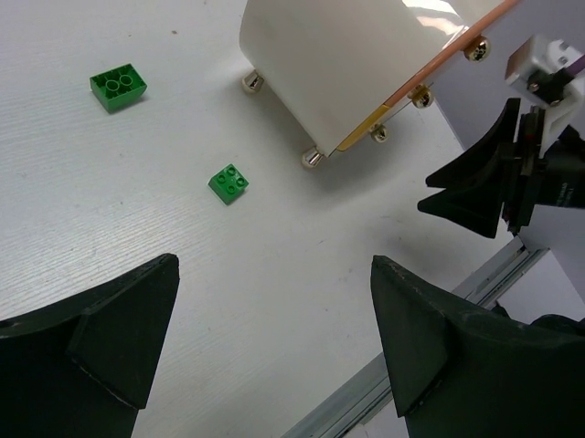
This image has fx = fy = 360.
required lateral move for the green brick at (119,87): left
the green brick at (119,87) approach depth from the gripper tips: 27.3 centimeters
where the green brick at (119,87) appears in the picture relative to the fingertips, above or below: above
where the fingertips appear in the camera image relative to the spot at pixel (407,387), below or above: above
